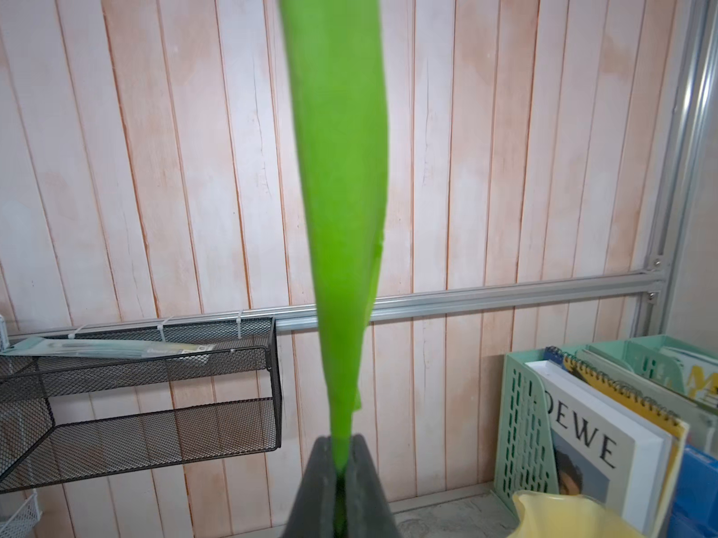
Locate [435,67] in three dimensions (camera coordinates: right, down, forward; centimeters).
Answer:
(11.6, -29.1, 48.1)

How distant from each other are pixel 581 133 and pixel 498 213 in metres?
0.188

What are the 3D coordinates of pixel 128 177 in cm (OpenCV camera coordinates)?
(-32.4, -12.0, 40.3)

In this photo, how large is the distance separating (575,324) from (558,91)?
406 mm

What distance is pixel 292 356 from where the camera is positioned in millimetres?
512

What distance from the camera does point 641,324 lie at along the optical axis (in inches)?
25.19

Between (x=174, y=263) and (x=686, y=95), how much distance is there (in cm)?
88.3

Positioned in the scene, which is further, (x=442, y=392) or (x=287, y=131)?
(x=442, y=392)

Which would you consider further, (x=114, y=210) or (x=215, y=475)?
(x=215, y=475)

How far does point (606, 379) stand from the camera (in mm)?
437

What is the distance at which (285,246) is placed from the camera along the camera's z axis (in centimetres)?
47.6

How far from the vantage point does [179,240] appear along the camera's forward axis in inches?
17.15

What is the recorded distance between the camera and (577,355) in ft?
1.839

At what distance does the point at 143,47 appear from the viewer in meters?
0.381

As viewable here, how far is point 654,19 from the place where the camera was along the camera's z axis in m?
0.534

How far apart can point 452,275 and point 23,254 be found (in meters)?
0.655

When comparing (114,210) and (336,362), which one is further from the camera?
(114,210)

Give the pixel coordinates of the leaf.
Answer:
[335,186]
